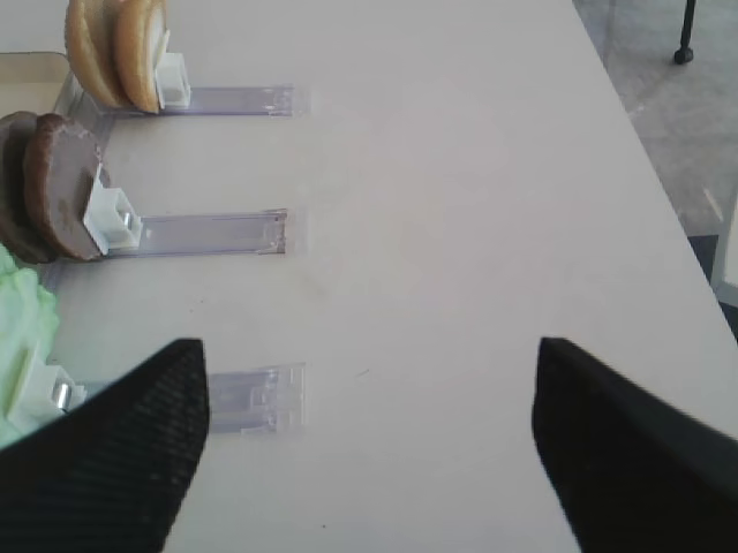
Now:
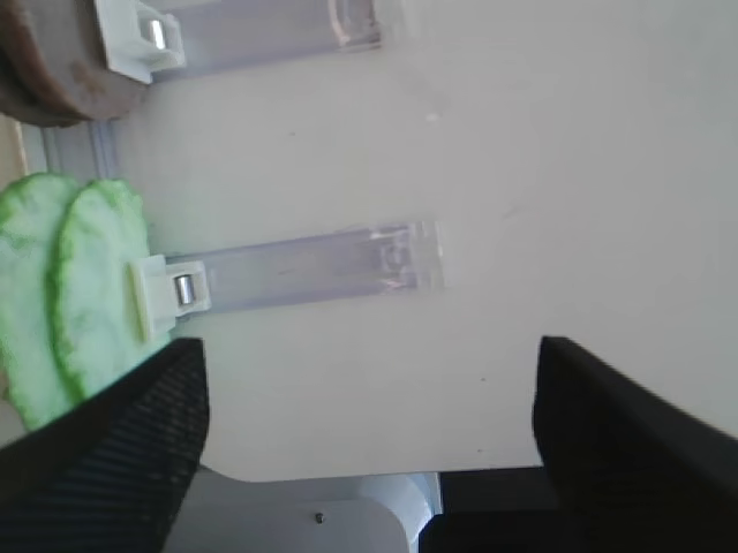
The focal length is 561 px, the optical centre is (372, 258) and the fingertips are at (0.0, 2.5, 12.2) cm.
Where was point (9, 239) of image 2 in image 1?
out of view
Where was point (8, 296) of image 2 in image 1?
out of view
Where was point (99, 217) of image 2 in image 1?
[27, 291]
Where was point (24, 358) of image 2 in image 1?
out of view
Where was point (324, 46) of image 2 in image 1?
[245, 249]
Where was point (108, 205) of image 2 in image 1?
[36, 292]
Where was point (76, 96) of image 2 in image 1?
[54, 216]
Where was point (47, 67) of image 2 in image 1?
[46, 188]
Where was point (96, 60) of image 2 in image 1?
[76, 211]
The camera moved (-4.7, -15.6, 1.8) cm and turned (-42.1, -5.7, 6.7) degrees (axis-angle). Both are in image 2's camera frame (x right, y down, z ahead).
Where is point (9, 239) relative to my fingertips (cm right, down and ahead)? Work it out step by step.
Match in image 1: out of view, so can't triangulate
Estimated depth: about 18.9 cm
Right of the camera = (x - centre x) * depth / focal length = (9 - 372) * 18.9 / 561 = -12.2 cm
Down from the camera = (y - centre y) * depth / focal length = (239 - 258) * 18.9 / 561 = -0.6 cm
From the fingertips = (right, down, depth) - fingertips = (-12.2, -0.6, 18.9) - (0.0, 2.5, 12.2) = (-12.2, -3.1, 6.7) cm
Is that point where the fingertips would close? no
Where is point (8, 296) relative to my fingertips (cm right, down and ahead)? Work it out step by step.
Match in image 1: out of view, so can't triangulate
Estimated depth: about 18.3 cm
Right of the camera: about -11.7 cm
Down from the camera: about 1.2 cm
From the fingertips = (right, down, depth) - fingertips = (-11.7, 1.2, 18.3) - (0.0, 2.5, 12.2) = (-11.7, -1.3, 6.1) cm
Is that point where the fingertips would close? no
